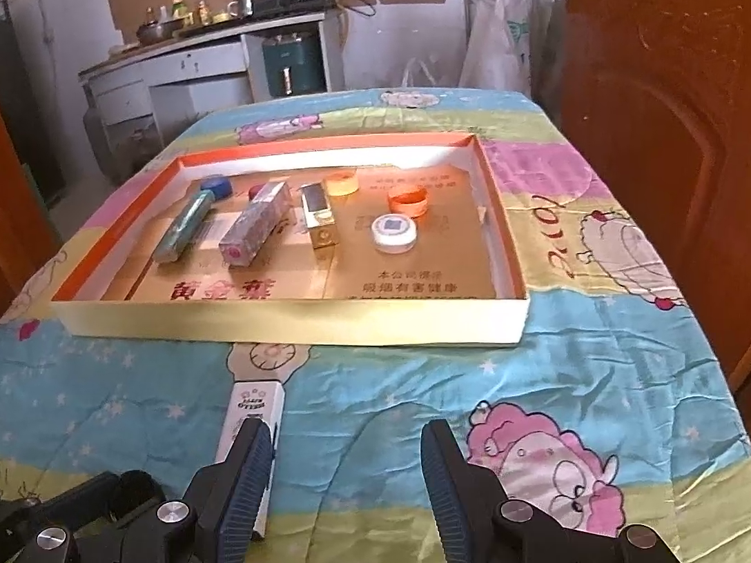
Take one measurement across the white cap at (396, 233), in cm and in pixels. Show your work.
Real size ≈ 2.9 cm
Edge pixels: (371, 233), (416, 233)
Size in the image = 416 - 371 = 45 px
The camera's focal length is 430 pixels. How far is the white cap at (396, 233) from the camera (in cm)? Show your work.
Distance from the camera = focal length × real size / size in the image = 430 × 2.9 / 45 = 27.7 cm
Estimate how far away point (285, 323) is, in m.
0.22
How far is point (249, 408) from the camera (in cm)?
19.3
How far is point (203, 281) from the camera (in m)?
0.28
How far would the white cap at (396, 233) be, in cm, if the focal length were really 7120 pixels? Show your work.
Distance from the camera = focal length × real size / size in the image = 7120 × 2.9 / 45 = 458.8 cm
